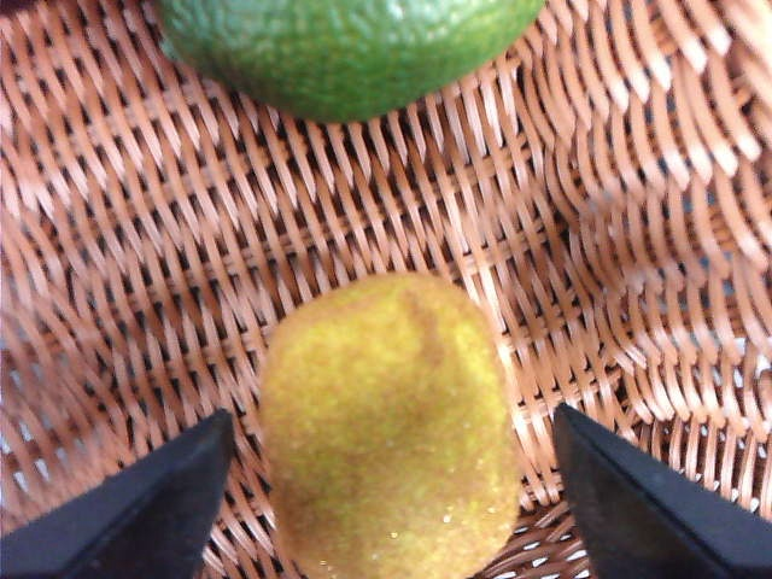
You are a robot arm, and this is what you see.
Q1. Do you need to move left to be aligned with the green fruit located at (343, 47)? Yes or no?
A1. yes

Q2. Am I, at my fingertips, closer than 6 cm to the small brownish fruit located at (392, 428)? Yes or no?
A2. yes

